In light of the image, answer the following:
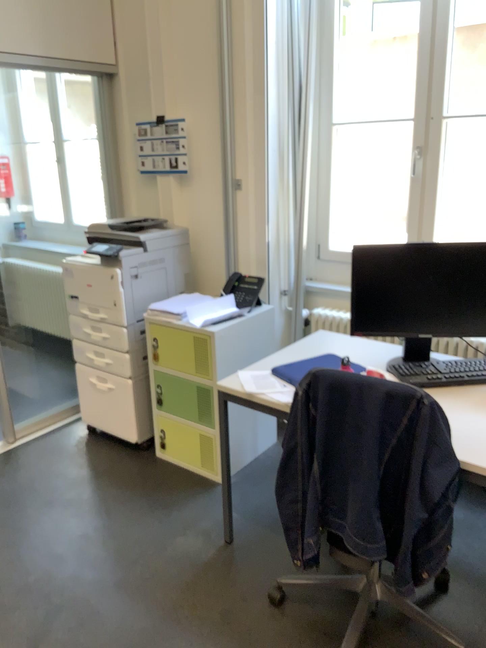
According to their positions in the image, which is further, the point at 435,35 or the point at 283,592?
the point at 435,35

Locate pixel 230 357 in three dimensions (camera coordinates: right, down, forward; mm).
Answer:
(-55, 190, 2582)

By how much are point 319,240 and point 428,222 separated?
673mm

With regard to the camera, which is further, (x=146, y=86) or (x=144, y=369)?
(x=146, y=86)

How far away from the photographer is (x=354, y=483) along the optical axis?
1.51 meters

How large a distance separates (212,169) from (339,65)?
99 centimetres

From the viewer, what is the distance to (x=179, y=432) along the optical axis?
2.84 meters

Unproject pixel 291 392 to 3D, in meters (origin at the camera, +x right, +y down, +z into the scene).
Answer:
(0.18, 0.28, 2.00)

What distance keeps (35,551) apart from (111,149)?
243 centimetres

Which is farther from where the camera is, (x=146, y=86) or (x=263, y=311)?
(x=146, y=86)

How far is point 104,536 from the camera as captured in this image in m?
2.36

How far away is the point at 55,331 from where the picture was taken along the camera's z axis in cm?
452

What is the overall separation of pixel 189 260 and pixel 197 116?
80 cm

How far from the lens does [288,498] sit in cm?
173

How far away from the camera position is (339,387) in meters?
1.55

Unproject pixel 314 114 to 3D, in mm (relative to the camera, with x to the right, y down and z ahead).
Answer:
(404, -1139, 3055)

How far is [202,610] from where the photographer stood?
6.44ft

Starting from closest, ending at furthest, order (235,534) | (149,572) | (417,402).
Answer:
(417,402)
(149,572)
(235,534)

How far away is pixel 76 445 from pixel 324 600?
66.4 inches

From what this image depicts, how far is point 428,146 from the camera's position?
2.74m

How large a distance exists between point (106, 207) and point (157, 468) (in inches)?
80.2

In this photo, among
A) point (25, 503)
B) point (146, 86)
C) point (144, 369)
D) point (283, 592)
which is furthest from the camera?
point (146, 86)

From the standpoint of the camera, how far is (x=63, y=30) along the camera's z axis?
9.77 ft
